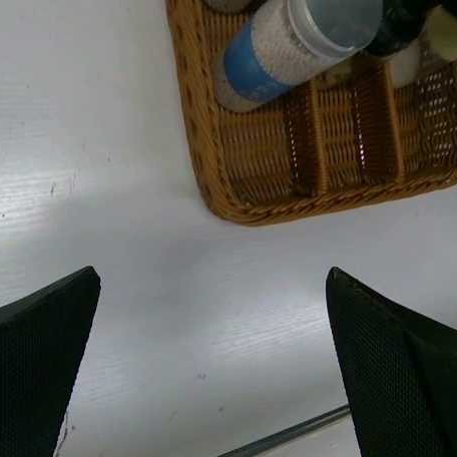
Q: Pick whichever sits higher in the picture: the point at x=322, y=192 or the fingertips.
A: the point at x=322, y=192
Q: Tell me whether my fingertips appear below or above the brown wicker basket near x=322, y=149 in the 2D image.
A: below
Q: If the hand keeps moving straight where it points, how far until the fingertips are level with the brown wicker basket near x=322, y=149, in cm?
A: 18.3 cm
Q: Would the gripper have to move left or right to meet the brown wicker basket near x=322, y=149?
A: right
